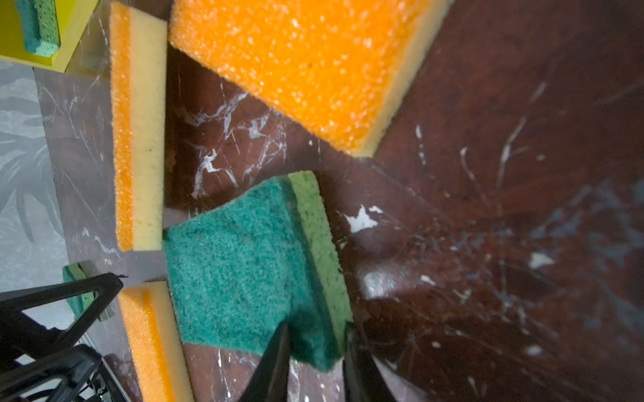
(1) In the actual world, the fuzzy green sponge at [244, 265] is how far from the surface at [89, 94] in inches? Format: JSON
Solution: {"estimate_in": 12.6}
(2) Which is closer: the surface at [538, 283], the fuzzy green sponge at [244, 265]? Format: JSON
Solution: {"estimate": "surface at [538, 283]"}
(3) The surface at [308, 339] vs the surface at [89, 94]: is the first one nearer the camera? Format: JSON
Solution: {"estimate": true}
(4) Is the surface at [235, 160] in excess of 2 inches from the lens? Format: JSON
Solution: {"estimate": true}
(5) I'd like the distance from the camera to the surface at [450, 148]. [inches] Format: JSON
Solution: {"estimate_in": 2.7}
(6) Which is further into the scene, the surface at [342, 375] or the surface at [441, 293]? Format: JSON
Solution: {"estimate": "surface at [342, 375]"}
